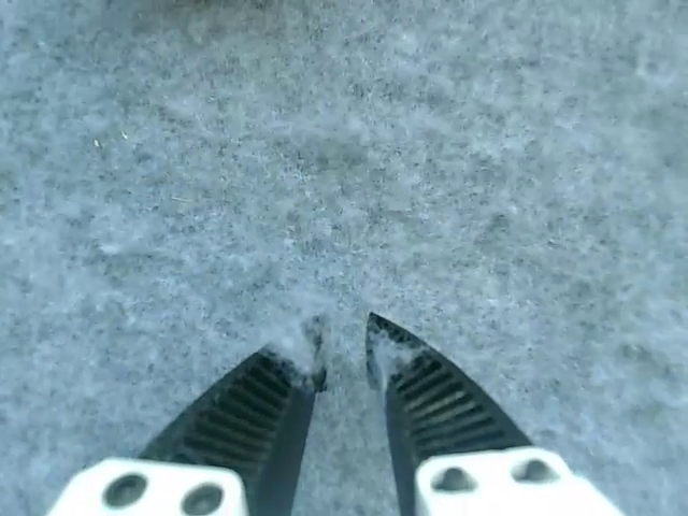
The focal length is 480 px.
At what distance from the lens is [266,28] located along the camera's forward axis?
0.142m

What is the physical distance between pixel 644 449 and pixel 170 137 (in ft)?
0.508

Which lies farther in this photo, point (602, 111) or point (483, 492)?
point (602, 111)

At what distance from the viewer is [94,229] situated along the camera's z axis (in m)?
0.140

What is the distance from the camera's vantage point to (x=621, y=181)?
0.132 meters

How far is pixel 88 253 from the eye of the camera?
0.140 metres

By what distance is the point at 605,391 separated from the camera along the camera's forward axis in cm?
12.8

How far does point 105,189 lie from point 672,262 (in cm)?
15.8

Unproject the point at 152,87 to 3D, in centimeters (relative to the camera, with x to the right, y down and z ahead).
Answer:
(-5.6, -4.9, 14.2)

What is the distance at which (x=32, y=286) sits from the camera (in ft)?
0.460

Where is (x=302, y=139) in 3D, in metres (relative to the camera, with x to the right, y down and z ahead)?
(-0.012, -0.033, 0.139)

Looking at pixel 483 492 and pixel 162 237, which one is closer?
pixel 483 492

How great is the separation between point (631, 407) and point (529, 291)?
0.040m

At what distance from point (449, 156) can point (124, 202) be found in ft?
0.308

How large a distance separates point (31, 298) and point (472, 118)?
0.444 ft

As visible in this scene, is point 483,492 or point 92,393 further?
point 92,393

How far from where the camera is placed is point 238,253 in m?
0.137

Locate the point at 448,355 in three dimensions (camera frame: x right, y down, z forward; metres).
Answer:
(0.029, 0.027, 0.132)

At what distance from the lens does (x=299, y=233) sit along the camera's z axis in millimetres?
137

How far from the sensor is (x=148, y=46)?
0.143 meters
